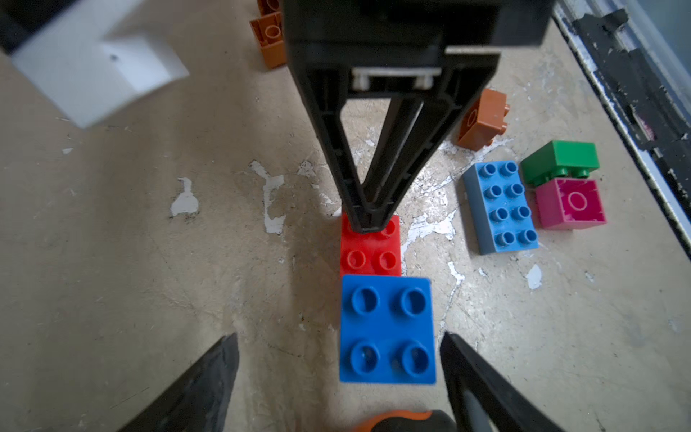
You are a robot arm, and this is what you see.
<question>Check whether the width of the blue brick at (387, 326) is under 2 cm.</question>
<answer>No.</answer>
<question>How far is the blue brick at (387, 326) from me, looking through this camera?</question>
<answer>I'd estimate 8.3 cm.</answer>
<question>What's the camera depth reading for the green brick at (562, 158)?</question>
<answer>17.4 cm from the camera.</answer>
